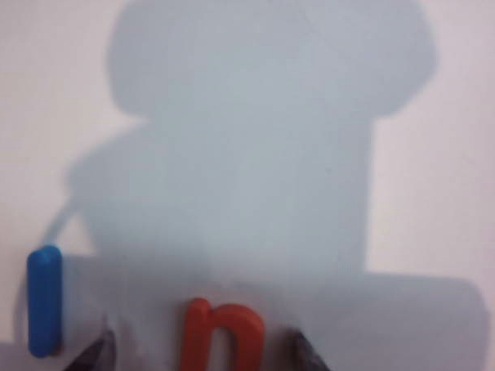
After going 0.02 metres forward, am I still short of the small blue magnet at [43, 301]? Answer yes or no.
No.
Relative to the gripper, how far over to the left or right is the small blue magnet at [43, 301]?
4.4 centimetres left.
